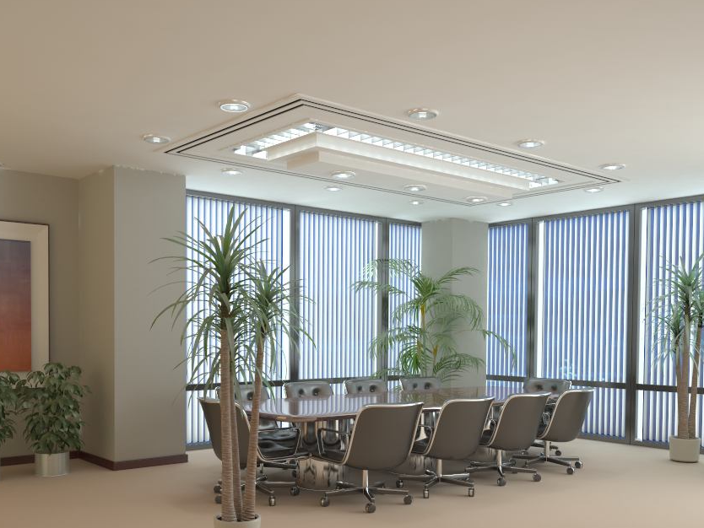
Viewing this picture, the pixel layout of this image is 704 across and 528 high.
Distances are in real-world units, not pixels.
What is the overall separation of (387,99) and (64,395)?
14.0 feet

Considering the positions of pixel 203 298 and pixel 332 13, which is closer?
pixel 332 13

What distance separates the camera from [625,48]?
451cm

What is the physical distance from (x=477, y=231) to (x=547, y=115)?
5306mm

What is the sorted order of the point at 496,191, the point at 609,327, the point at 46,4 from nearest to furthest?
1. the point at 46,4
2. the point at 496,191
3. the point at 609,327

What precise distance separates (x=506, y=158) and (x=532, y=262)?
152 inches

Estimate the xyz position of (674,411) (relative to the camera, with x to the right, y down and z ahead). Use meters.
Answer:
(3.96, 1.81, 9.12)

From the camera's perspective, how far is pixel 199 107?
561 cm

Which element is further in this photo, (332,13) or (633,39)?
(633,39)

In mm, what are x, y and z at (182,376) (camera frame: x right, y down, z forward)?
(-1795, 1190, 7762)

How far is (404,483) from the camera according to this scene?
672 centimetres

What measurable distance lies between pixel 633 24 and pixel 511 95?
48.9 inches

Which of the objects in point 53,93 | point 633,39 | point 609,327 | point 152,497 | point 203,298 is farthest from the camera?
point 609,327

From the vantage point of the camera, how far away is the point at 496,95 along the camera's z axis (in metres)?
5.35

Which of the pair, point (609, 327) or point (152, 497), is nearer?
point (152, 497)

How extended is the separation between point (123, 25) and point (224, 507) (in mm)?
2634

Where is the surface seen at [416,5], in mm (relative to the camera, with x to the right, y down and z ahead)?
(320, -1283, 3932)

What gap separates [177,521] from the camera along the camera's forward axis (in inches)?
206

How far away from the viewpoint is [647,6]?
3960 mm

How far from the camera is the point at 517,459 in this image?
8.15m

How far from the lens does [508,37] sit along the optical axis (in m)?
4.35

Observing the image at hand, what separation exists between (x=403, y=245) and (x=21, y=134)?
6.08 meters

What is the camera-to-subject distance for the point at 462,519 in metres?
5.44
